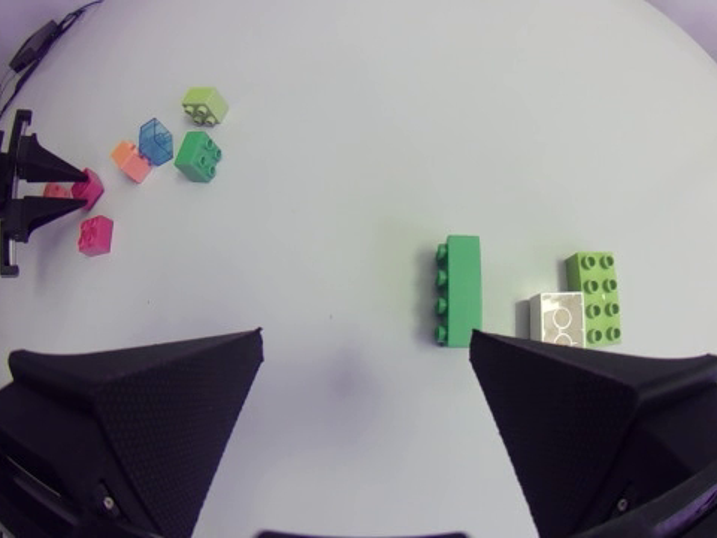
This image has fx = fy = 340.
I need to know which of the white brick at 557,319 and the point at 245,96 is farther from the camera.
point at 245,96
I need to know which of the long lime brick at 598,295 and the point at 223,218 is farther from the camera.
point at 223,218
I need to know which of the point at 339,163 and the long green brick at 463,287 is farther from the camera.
point at 339,163
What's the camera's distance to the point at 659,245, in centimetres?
19.3
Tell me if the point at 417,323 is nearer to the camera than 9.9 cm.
no
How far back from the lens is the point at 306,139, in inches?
9.9
